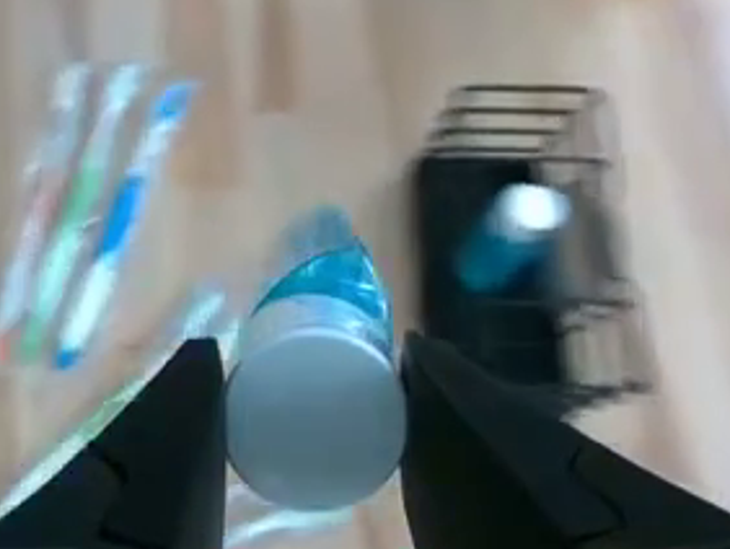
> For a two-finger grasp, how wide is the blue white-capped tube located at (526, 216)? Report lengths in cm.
3.4 centimetres
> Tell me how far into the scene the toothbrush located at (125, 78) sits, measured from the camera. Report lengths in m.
It's 0.526 metres away.
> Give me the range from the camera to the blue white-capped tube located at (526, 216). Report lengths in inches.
15.9 inches from the camera.
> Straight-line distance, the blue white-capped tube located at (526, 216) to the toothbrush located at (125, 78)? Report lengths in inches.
Roughly 10.1 inches.
